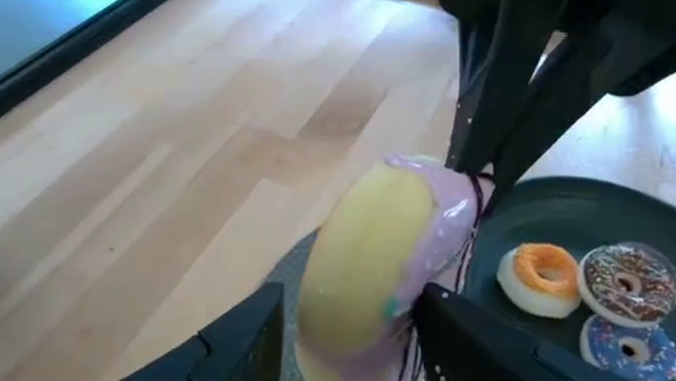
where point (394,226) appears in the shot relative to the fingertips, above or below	Above.
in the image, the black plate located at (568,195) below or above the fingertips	Above.
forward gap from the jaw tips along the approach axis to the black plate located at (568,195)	8.0 inches.
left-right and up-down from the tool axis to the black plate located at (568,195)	7.0 inches right, then 1.1 inches down.
